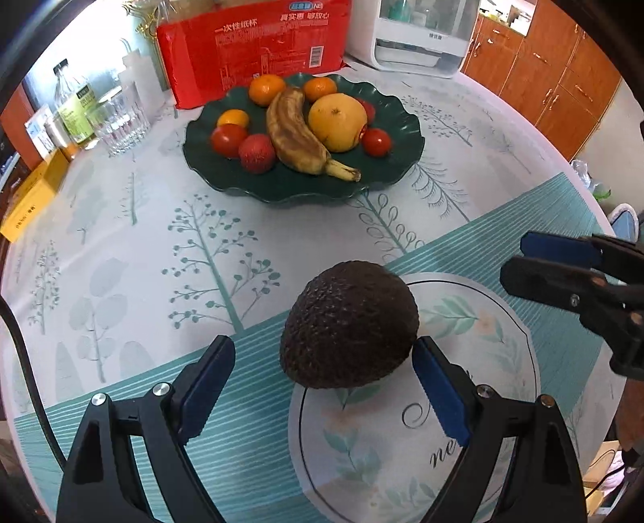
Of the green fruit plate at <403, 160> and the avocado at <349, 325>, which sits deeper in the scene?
green fruit plate
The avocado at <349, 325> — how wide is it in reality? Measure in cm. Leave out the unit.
6.2
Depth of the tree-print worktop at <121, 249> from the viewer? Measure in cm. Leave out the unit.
16.7
